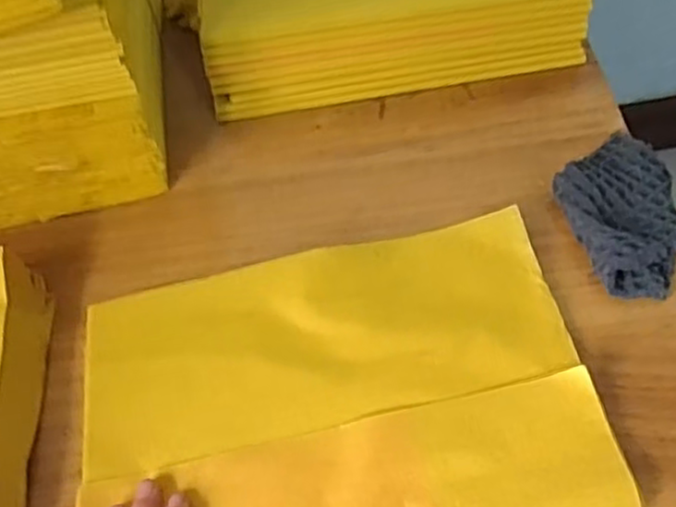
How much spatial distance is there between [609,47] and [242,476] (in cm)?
81.1

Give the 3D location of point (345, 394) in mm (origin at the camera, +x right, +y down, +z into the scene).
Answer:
(5, 91, 449)

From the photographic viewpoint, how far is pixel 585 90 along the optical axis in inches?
23.27

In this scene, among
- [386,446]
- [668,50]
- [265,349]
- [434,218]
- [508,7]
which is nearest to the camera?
[386,446]

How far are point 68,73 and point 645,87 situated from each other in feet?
2.71

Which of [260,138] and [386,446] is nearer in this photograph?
[386,446]

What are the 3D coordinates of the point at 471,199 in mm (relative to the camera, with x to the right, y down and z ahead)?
(103, -42, 537)

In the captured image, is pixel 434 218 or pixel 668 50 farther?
pixel 668 50

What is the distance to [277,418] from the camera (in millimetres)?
446

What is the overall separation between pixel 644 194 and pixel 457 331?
17.8 centimetres

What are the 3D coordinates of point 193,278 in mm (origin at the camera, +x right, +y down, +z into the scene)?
(-104, 18, 515)

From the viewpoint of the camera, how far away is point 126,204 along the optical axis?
0.57m

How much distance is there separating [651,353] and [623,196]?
122 millimetres

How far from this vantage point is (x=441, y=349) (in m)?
0.46

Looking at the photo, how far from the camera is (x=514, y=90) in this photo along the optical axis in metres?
0.61

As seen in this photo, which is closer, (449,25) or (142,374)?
(142,374)

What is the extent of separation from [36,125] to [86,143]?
34 millimetres

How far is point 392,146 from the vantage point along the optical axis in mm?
578

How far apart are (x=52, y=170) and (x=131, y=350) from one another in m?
0.16

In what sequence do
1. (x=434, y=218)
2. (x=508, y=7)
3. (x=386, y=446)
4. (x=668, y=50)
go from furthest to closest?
(x=668, y=50) → (x=508, y=7) → (x=434, y=218) → (x=386, y=446)

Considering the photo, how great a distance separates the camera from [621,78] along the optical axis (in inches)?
39.36

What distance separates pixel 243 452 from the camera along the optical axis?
17.09 inches

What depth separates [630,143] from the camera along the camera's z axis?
54.2 cm
